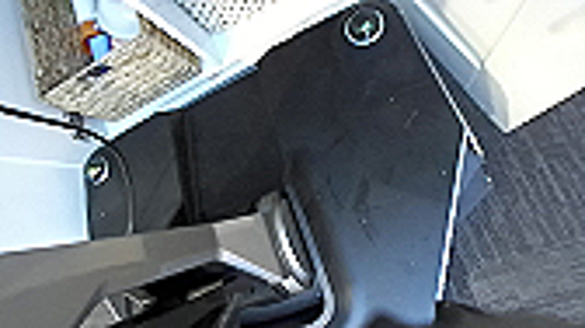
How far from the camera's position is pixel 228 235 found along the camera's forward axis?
10.99 inches

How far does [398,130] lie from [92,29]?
0.860 meters

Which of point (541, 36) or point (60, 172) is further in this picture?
point (60, 172)

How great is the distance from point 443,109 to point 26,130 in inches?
30.70

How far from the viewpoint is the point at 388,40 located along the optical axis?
425 millimetres

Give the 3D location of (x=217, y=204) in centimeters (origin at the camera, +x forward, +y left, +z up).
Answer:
(50.4, 11.0, -6.2)

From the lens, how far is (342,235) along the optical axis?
39.6 centimetres

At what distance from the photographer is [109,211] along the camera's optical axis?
560 millimetres

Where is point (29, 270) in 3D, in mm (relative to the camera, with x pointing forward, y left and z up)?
(135, 114, -46)

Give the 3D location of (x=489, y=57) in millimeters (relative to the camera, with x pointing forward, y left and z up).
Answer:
(439, -298, 159)

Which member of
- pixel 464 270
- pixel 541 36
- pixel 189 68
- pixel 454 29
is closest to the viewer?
pixel 541 36

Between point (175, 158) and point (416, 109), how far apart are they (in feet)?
1.278

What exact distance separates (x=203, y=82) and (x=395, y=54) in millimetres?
499

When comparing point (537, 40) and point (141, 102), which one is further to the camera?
point (141, 102)

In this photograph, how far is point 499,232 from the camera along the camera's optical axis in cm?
58.9

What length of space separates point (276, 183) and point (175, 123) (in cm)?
23.3

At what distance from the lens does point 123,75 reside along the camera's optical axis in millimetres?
657

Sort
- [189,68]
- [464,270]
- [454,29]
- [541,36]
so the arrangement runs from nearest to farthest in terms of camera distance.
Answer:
1. [541,36]
2. [454,29]
3. [464,270]
4. [189,68]

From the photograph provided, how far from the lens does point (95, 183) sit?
0.584m

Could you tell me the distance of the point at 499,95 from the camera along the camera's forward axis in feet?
1.569

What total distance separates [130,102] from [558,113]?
93.0cm

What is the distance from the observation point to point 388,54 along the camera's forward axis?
422 millimetres
